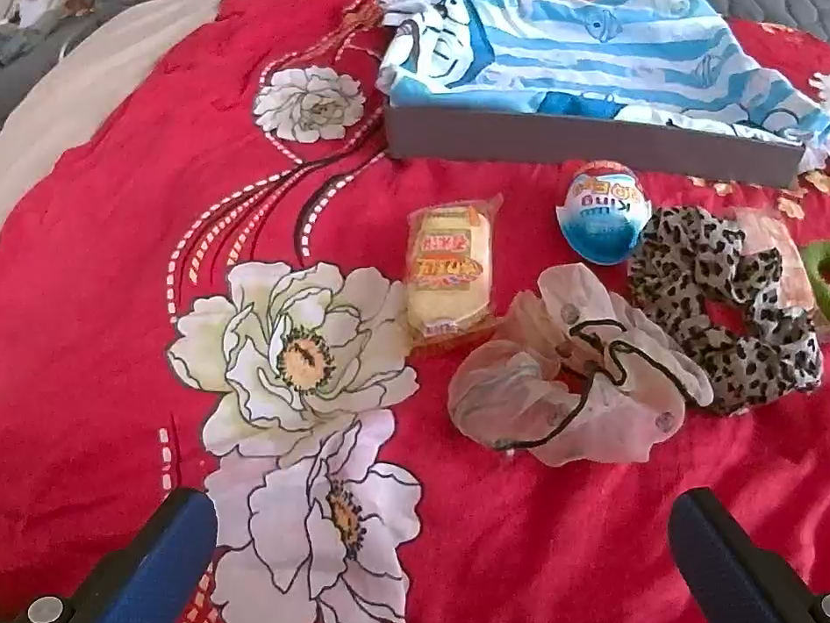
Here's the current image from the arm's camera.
Guess how far the wrapped yellow snack cake is from the lens. Give it in centimetres. Roughly is fine. 25 centimetres.
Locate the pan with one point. I can't answer that: there isn't a pan in the photo.
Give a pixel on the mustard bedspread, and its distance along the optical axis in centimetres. I can't spot any mustard bedspread.
Depth reading at the red bedspread at pixel column 545, row 609? Give it in centimetres. Roughly is fine. 18 centimetres.
